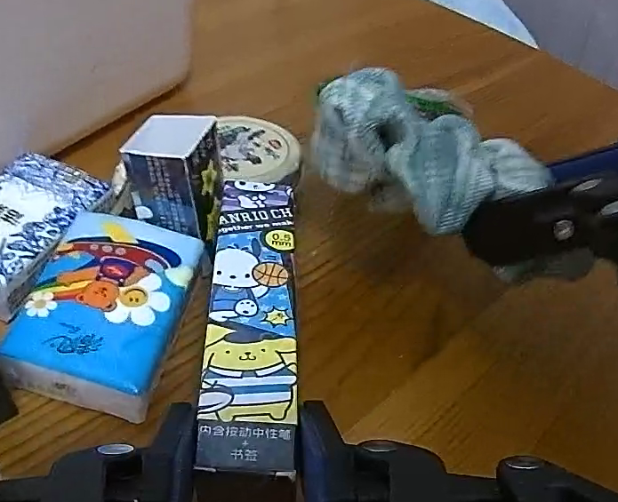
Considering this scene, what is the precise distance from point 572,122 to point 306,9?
7.53 inches

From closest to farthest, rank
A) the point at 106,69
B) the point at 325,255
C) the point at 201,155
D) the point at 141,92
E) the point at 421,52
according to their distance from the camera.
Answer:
the point at 201,155
the point at 325,255
the point at 106,69
the point at 141,92
the point at 421,52

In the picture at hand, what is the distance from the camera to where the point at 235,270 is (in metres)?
0.177

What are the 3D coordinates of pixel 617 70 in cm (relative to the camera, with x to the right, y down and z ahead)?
(38.3, -22.0, 73.3)

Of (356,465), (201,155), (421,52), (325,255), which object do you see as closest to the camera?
(356,465)

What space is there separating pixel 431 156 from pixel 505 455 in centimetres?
9.3

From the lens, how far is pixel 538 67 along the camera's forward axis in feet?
1.287

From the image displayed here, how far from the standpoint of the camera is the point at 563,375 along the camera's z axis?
0.706 ft

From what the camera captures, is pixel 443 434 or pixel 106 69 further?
pixel 106 69

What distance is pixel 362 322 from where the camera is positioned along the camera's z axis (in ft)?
0.742

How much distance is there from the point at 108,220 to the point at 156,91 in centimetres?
11.4

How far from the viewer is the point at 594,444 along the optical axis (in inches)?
7.67

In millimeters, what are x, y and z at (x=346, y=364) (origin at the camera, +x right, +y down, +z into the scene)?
(12, 37, 213)

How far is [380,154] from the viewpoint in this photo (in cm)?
19.1

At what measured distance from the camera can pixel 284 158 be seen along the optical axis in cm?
25.6

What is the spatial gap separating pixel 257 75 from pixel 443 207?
19.8 cm

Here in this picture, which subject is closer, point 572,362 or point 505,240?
point 505,240

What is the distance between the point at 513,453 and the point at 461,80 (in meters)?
0.239

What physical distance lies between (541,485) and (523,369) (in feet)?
0.440

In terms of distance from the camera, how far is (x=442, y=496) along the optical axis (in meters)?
0.087

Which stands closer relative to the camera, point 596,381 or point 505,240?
point 505,240

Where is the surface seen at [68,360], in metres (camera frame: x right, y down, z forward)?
(-0.067, 0.031, 0.176)

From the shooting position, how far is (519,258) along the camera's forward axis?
17.5 cm
